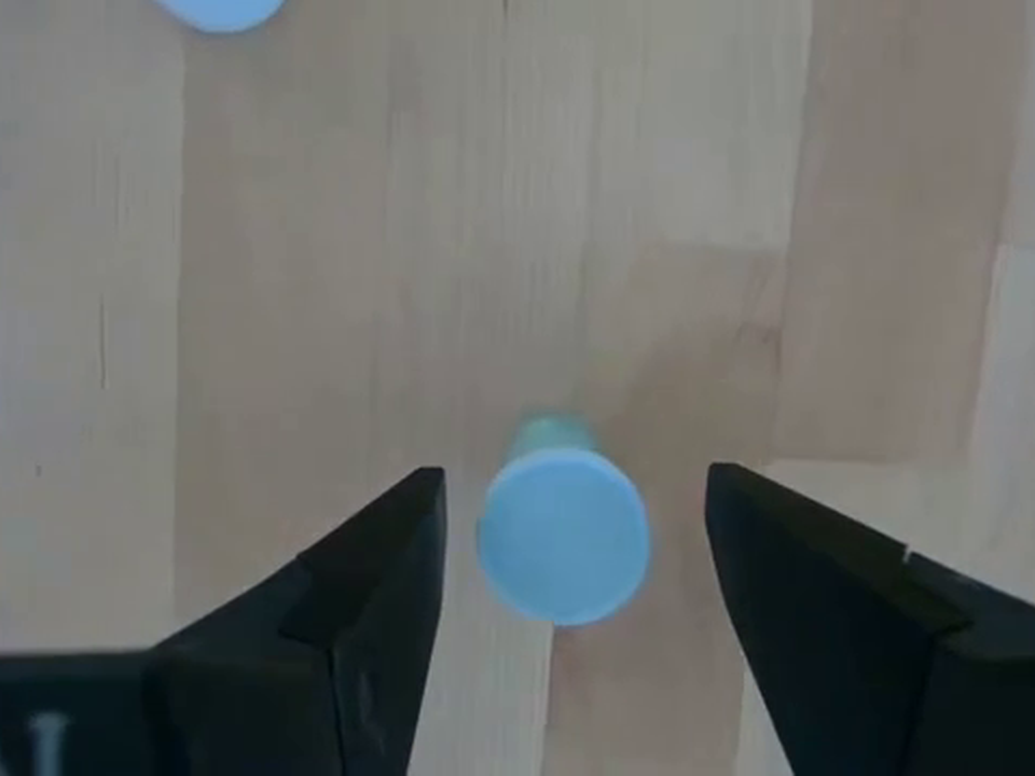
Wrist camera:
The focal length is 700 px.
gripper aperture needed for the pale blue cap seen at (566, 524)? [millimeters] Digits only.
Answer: 24
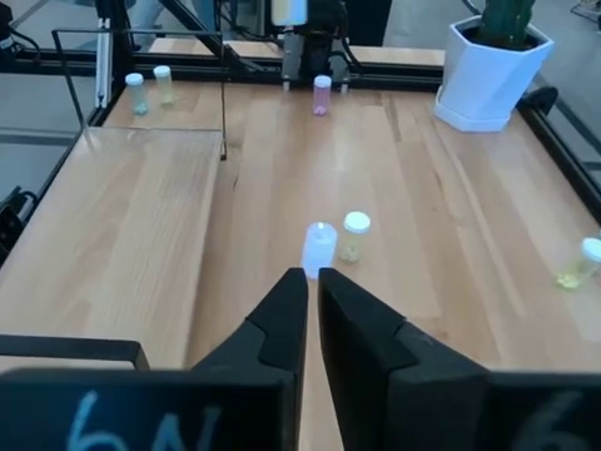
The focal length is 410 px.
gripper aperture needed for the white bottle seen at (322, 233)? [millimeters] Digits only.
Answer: 33
